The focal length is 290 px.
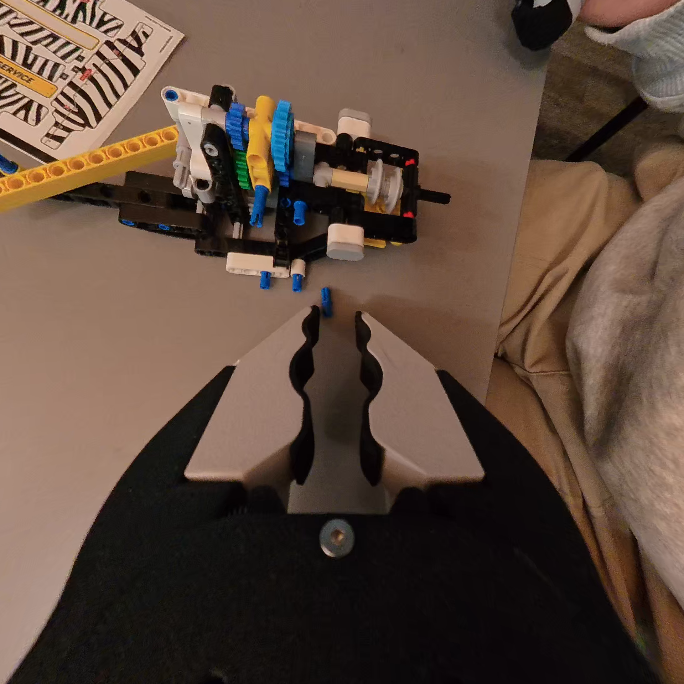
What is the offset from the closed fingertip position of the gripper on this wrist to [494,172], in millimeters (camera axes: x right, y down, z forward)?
(97, -93, 29)

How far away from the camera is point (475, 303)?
168 mm

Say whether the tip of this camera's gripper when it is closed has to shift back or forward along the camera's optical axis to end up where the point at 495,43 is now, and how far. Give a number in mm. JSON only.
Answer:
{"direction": "forward", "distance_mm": 43}

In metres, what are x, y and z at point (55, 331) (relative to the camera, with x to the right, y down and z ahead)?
(-0.135, -0.005, 0.135)

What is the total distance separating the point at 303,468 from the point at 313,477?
0.260 ft

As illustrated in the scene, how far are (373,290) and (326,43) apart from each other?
6.26 inches

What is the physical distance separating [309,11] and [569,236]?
9.42 inches

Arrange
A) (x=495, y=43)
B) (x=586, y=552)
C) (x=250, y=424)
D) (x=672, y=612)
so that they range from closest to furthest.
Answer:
1. (x=586, y=552)
2. (x=250, y=424)
3. (x=672, y=612)
4. (x=495, y=43)

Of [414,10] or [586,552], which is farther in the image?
[414,10]

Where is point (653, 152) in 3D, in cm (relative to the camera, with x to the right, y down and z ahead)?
(25.7, -15.6, 23.7)

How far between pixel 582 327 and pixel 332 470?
0.592 feet

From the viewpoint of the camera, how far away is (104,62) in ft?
0.511

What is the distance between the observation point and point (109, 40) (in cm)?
15.8

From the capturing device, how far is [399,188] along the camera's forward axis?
0.122 m

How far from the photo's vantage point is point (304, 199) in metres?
0.120

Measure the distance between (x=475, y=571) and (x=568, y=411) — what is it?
199mm

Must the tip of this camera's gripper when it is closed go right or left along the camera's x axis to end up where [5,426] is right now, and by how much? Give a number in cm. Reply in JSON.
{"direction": "left", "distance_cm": 15.0}

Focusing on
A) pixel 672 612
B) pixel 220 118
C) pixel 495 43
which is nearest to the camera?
pixel 220 118

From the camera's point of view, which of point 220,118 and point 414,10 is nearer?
point 220,118

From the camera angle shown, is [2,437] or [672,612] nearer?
[2,437]

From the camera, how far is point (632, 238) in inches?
7.65

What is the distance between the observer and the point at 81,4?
0.522 ft

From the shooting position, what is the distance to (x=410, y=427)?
0.247ft

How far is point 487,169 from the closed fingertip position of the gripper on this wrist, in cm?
13.5

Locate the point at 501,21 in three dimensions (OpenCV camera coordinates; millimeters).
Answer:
(110, -222, 199)

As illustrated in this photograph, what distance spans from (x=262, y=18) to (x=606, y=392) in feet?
0.992

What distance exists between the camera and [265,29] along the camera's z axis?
0.173 meters
